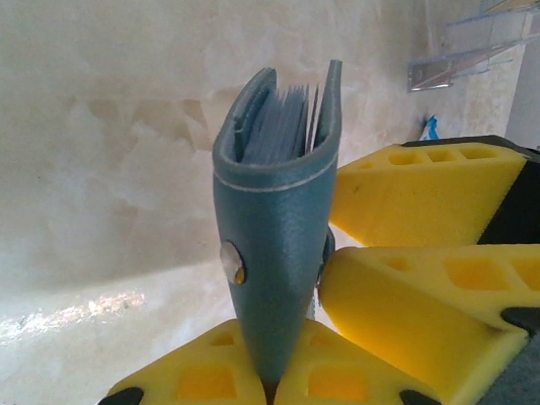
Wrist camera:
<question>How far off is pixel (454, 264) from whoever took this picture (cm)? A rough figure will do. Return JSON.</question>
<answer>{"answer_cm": 8}</answer>
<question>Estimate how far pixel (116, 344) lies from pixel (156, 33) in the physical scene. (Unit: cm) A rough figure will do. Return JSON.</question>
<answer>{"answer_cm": 12}</answer>
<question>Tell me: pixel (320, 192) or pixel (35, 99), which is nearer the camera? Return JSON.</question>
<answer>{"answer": "pixel (320, 192)"}</answer>
